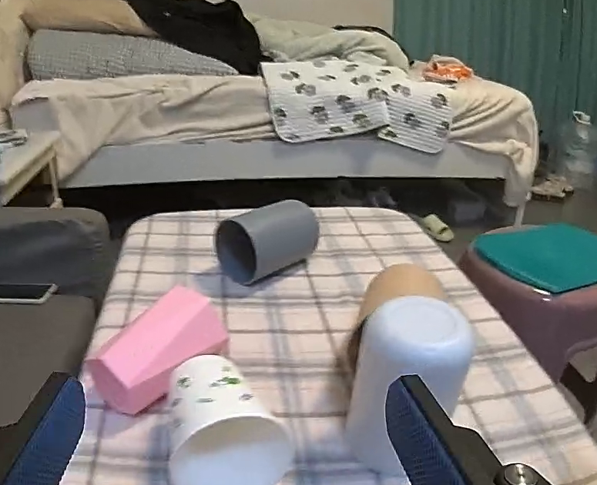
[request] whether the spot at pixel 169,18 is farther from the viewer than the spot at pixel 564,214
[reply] nope
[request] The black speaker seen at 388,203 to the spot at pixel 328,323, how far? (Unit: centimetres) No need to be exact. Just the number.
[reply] no black speaker in this image
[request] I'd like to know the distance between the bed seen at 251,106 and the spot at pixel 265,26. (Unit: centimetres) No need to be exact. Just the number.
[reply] 75
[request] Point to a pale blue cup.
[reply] 420,342
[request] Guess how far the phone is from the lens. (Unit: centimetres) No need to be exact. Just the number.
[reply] 78
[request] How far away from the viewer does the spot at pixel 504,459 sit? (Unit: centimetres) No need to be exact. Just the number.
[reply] 29
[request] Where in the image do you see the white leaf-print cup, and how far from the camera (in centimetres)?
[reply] 223,433, 24 cm
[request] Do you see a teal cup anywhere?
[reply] nope
